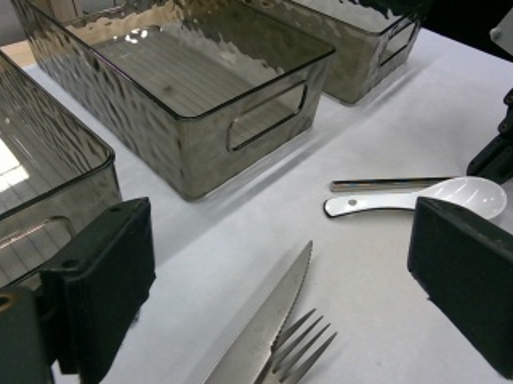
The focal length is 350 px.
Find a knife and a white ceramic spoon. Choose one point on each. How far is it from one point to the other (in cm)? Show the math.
Knife: at (239, 367), depth ≈ 17.9 cm
White ceramic spoon: at (473, 192), depth ≈ 26.4 cm
Difference across the image ≈ 19.7 cm
Depth difference = 26.4 - 17.9 = 8.5 cm
Distance = √(difference across the image² + depth difference²) = √(19.7² + 8.5²) = 21.5 cm
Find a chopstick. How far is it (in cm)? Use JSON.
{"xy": [364, 184], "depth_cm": 28.0}
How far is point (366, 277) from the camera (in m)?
0.23
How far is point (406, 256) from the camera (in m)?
0.24
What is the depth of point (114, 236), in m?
0.08
